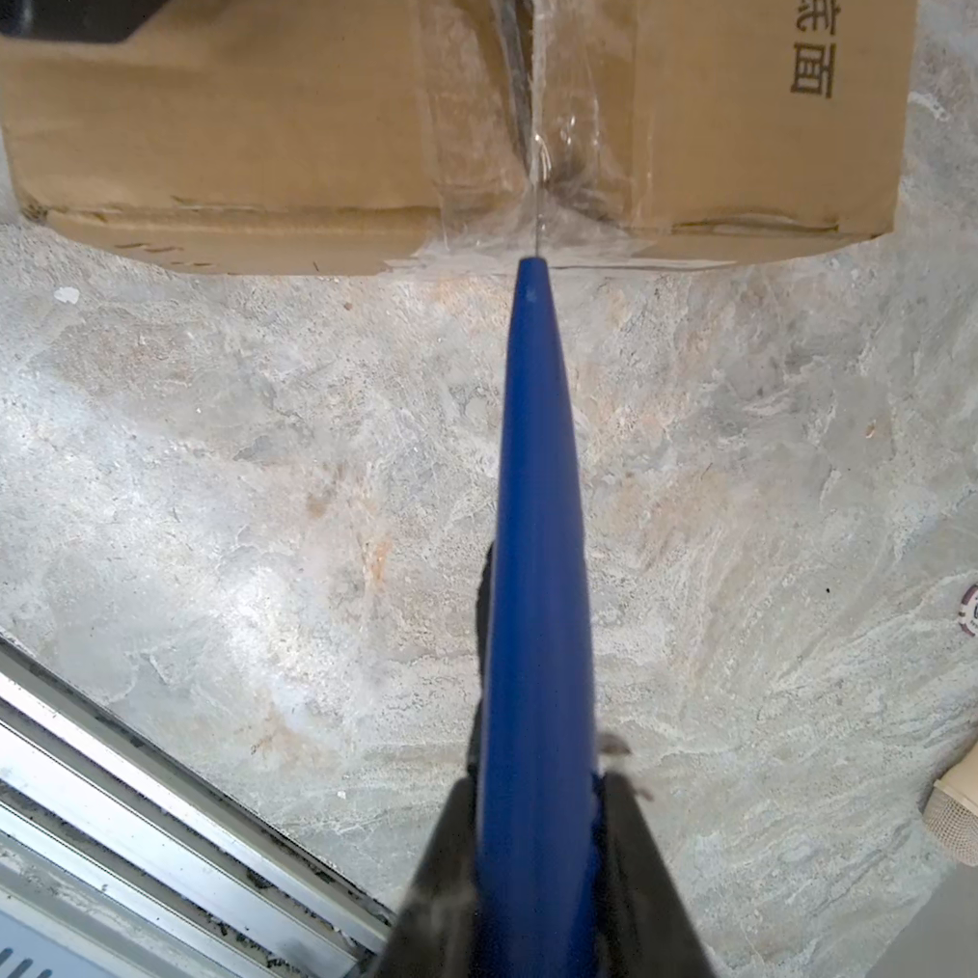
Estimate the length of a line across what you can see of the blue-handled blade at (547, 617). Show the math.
Real span ≈ 1.3 cm
Endpoints: (489, 617), (588, 617)
Apparent span = 588 - 489 = 99 px
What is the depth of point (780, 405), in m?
0.395
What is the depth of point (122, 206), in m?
0.129
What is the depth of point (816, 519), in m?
0.418
